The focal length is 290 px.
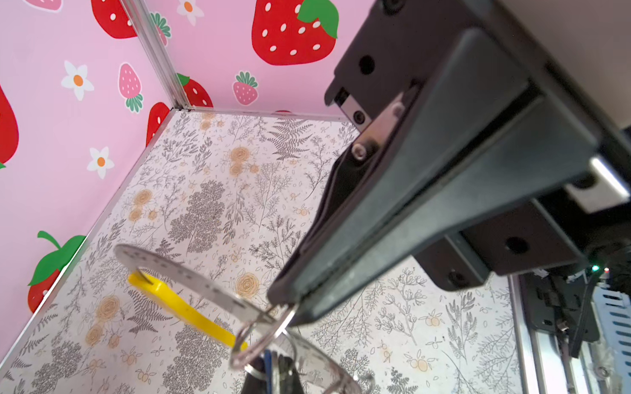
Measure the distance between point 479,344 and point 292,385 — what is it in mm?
413

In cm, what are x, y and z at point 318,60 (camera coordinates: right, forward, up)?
(0.0, 62.4, 27.0)

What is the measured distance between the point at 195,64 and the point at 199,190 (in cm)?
32.4

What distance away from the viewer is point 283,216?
51.8 cm

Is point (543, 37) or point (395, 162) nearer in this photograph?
point (395, 162)

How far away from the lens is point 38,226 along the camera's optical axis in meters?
0.44

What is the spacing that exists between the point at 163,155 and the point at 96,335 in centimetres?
37.0

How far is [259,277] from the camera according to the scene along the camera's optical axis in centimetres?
45.3

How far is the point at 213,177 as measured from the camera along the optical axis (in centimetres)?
57.9

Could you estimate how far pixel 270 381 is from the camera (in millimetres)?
74

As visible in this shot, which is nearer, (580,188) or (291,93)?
(580,188)

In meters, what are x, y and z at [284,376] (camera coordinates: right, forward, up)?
(-0.009, 0.076, -0.046)

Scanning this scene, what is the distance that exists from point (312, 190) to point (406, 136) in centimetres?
47.7

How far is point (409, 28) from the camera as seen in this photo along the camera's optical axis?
0.10 meters

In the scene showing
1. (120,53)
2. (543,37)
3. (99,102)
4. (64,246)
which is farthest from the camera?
(120,53)

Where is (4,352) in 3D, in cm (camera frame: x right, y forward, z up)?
(-51.1, 38.9, -23.9)

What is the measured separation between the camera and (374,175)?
71mm

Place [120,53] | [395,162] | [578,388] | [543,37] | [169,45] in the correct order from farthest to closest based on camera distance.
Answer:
[169,45], [120,53], [578,388], [543,37], [395,162]

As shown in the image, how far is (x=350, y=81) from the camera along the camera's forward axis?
12.3 cm

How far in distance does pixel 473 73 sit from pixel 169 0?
70.3cm

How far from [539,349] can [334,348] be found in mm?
252

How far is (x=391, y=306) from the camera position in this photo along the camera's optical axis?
1.402ft
